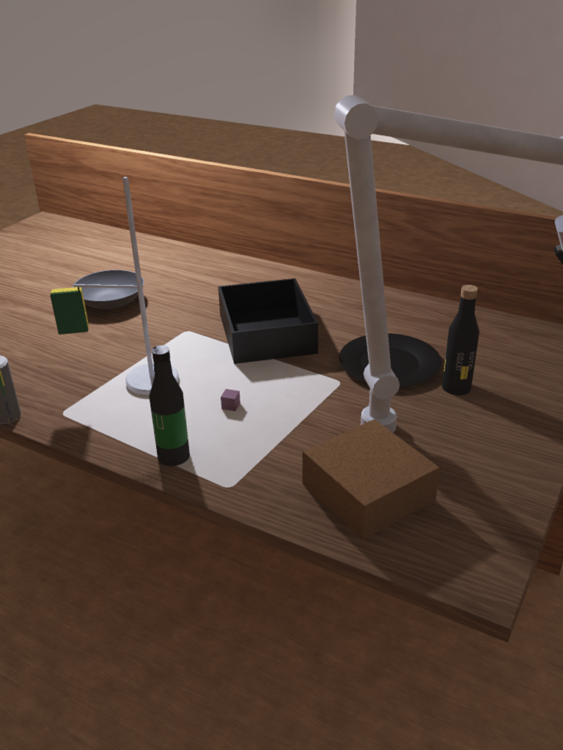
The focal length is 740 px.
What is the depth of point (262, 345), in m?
1.64
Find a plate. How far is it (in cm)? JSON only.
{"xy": [404, 358], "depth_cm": 165.5}
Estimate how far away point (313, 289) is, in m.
1.96
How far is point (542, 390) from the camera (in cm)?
154.8
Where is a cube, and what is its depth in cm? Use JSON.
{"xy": [230, 400], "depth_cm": 149.2}
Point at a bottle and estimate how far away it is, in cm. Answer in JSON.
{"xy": [462, 346], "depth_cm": 147.4}
